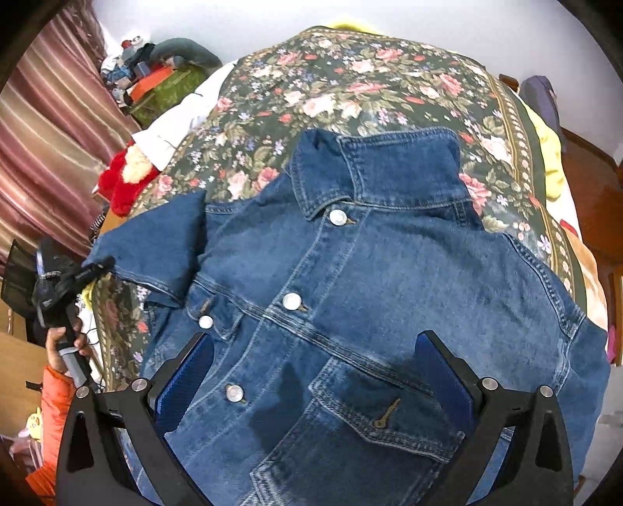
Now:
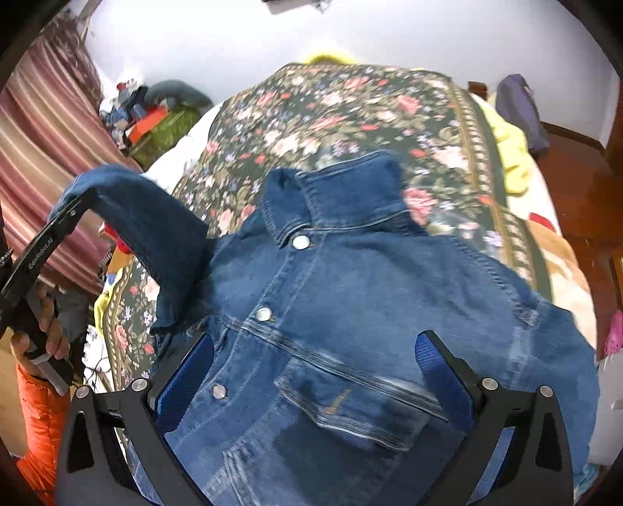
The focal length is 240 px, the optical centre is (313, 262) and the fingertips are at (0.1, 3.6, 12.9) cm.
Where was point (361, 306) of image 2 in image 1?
[413, 300]
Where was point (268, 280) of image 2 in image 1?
[294, 258]
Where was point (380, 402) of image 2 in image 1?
[435, 413]
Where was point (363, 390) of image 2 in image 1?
[417, 400]
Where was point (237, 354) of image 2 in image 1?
[256, 347]
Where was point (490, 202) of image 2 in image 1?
[538, 204]
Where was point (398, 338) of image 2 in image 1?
[450, 340]
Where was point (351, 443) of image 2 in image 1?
[401, 457]
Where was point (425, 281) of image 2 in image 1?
[482, 280]
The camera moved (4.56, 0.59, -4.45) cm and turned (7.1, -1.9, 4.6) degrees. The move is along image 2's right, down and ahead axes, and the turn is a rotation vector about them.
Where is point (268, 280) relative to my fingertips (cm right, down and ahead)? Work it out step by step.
Same point in image 1: (294, 258)
Lens distortion: small
Without the rotation = (294, 258) rotated by (-7.1, 1.9, -4.6) degrees = (303, 289)
Shift in x = 303 − 268 = 35 px
Pixels from centre = 303 − 313 = -10 px
Depth = (focal length × move right − pixels from centre × move ahead) ÷ shift = (240 × 4.56 − (-10) × (-4.45)) ÷ 35 = (1094.4 − 44.5) ÷ 35 = 1049.9 ÷ 35 = 30.0 cm
Right of the camera ≈ -5.8 cm
Down from the camera ≈ 2.2 cm
From the fingertips = (right, down, depth) − fingertips = (-5.8, 2.2, 30.0) − (0.1, 3.6, 12.9) = (-5.9, -1.4, 17.1) cm
Between the fingers? no
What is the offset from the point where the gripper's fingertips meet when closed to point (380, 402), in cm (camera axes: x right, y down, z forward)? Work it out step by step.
Same point in image 1: (435, 413)
Lens distortion: too large to triangulate
Estimated depth ≈ 15.4 cm
Right of the camera ≈ 5.1 cm
Down from the camera ≈ 10.6 cm
From the fingertips = (right, down, depth) − fingertips = (5.1, 10.6, 15.4) − (0.1, 3.6, 12.9) = (5.0, 7.0, 2.5) cm
Between the fingers? no
